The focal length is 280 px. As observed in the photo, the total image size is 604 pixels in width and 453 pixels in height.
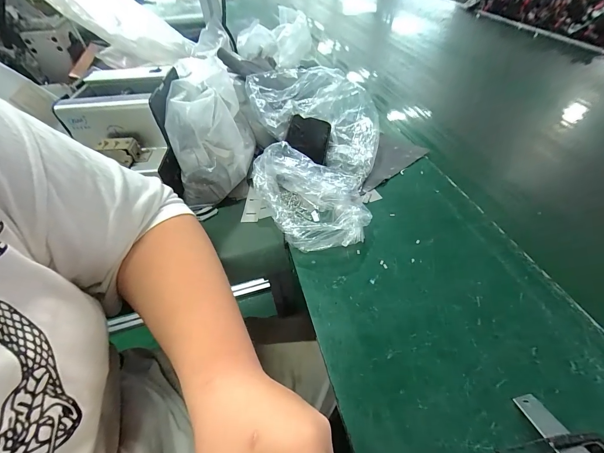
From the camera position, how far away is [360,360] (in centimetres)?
28.0

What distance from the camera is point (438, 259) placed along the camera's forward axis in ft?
1.154

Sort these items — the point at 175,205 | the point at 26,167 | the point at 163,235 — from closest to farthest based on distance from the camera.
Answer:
the point at 26,167 < the point at 163,235 < the point at 175,205

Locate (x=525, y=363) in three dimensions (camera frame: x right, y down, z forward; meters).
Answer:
(0.218, 0.134, 0.271)

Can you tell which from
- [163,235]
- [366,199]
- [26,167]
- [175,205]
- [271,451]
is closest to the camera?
[271,451]

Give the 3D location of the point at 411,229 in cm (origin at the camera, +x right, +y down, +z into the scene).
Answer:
(15.4, 0.4, 39.0)

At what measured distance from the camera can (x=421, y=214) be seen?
405 mm

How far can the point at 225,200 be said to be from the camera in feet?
1.400

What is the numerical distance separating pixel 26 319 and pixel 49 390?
0.046 metres

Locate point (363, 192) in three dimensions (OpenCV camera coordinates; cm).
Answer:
(9.9, -5.5, 44.3)

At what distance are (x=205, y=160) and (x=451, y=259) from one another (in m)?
0.353

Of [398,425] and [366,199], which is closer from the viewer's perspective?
[398,425]

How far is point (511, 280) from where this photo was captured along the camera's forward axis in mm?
330

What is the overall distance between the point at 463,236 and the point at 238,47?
2.296 feet

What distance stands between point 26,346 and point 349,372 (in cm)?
24.8

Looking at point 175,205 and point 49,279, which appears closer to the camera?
point 49,279

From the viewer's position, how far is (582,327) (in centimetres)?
29.2

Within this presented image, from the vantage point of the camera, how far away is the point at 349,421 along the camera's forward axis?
249 millimetres

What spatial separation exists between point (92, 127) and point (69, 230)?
8.95 inches

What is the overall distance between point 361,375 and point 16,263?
0.931 feet

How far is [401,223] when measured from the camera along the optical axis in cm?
39.7

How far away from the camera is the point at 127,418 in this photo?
0.253m

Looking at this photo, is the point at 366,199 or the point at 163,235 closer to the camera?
the point at 163,235
